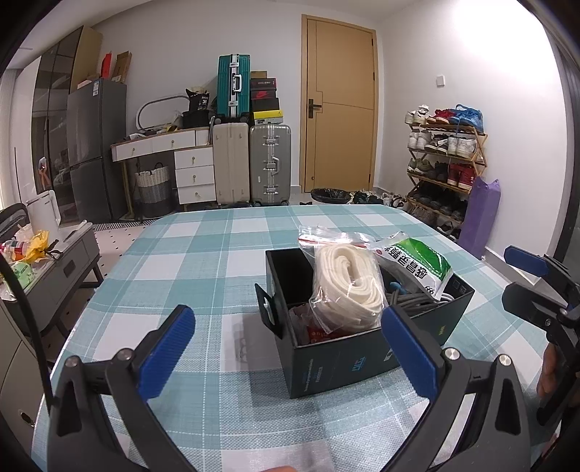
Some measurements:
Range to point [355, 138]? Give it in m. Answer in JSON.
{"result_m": 2.287}
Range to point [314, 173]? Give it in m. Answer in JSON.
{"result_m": 2.403}
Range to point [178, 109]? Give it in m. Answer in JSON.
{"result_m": 1.609}
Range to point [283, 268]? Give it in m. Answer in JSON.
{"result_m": 0.229}
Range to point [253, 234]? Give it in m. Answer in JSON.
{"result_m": 0.429}
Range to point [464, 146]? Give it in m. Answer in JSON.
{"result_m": 0.992}
